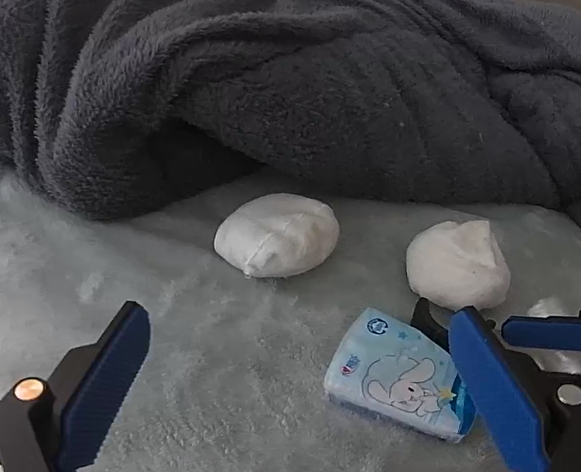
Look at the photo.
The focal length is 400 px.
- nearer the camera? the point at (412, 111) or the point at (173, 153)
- The point at (173, 153).
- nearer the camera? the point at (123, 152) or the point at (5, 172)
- The point at (123, 152).
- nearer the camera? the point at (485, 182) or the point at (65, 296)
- The point at (65, 296).
